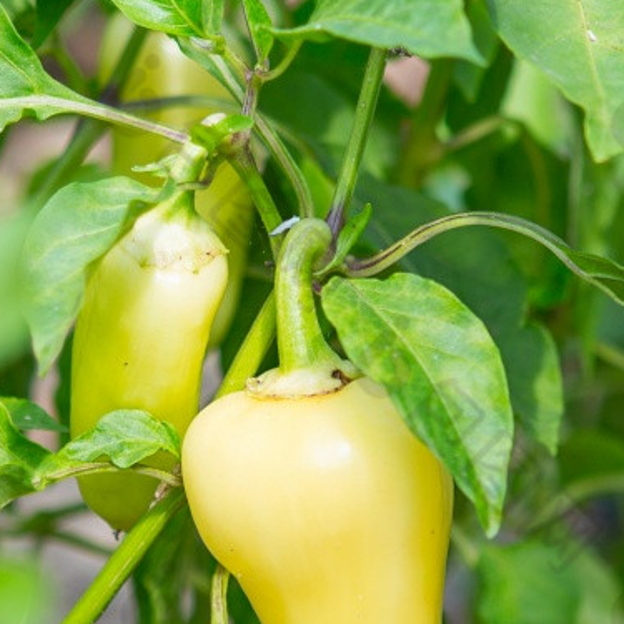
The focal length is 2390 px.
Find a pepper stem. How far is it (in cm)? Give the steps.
Position in the image: (302, 321)
Endpoints: (300, 396), (303, 220)
Span in the image = √((303 - 300)² + (396 - 220)²) = 176 px
Real span ≈ 4.1 cm
Distance = focal length · real span / span in the image = 2390 · 4.1 / 176 = 55.7 cm
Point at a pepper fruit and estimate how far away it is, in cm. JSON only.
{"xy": [331, 520], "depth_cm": 53.7}
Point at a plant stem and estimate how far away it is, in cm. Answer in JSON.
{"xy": [153, 515], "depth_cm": 57.6}
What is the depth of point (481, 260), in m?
0.671
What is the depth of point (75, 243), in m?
0.565
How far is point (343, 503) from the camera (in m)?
0.538
